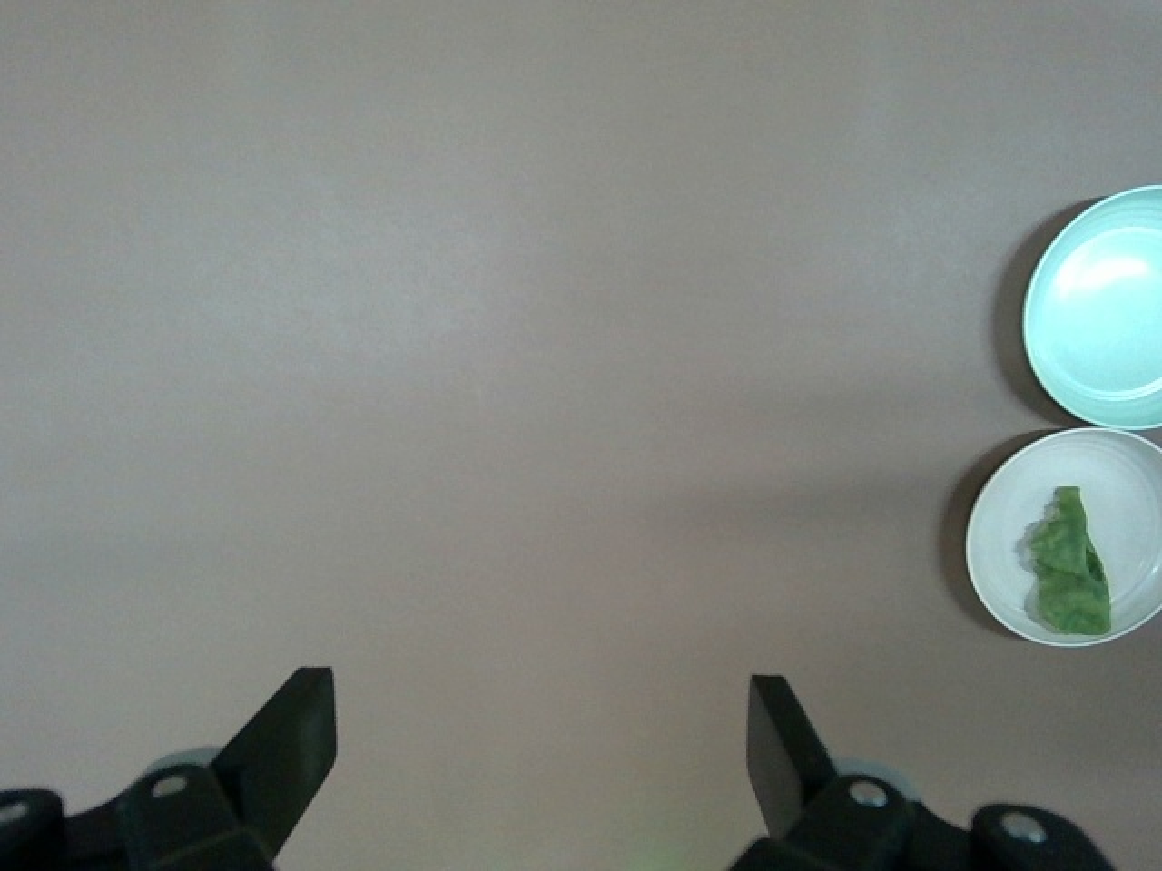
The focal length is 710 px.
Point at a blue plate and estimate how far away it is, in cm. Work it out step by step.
Position in the image: (1095, 285)
Edge pixels: (1093, 205), (1093, 421)
Apparent size = 421 − 205 = 216 px
Physical size ≈ 17.8 cm
Depth = focal length × physical size ÷ apparent size = 710 × 17.8 ÷ 216 = 58.5 cm
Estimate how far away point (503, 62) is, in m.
0.575
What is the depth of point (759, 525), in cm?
63.5
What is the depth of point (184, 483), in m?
0.637
